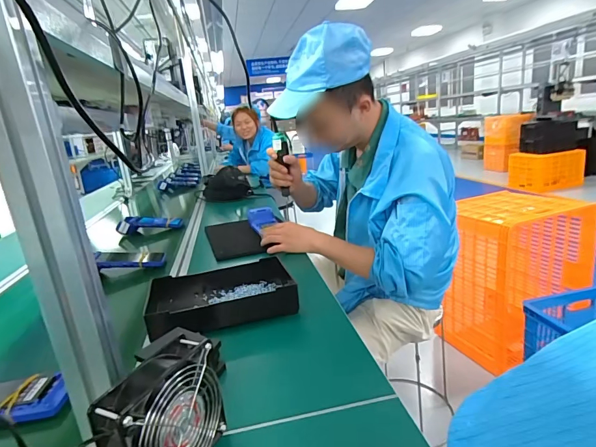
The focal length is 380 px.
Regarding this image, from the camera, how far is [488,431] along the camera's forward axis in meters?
0.228

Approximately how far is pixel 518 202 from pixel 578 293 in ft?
1.319

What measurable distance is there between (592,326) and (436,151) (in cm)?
73.9

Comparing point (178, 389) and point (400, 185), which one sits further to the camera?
point (400, 185)

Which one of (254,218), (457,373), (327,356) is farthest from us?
(457,373)

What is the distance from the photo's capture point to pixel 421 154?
2.908ft

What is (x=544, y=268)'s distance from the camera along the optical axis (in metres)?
1.594

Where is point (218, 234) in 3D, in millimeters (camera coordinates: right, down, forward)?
(-246, 34, 1168)

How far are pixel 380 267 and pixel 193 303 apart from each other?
41.3 centimetres

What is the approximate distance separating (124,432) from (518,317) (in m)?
1.809

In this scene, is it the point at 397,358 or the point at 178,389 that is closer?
the point at 178,389

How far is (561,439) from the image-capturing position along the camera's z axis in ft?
0.638

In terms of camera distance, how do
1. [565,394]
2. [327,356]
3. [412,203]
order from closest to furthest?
[565,394], [327,356], [412,203]

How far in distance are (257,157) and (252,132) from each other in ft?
0.577

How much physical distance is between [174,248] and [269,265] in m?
0.637

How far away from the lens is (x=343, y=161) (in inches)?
40.03

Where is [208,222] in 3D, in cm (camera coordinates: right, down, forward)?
(-34.2, -0.5, 144.8)

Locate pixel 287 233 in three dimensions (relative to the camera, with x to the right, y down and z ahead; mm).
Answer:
(-27, 26, 957)

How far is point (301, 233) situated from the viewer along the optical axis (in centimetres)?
95.2

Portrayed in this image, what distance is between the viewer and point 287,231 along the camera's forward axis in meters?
0.960

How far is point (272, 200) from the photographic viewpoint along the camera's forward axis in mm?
1642

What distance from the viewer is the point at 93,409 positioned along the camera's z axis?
0.314 meters
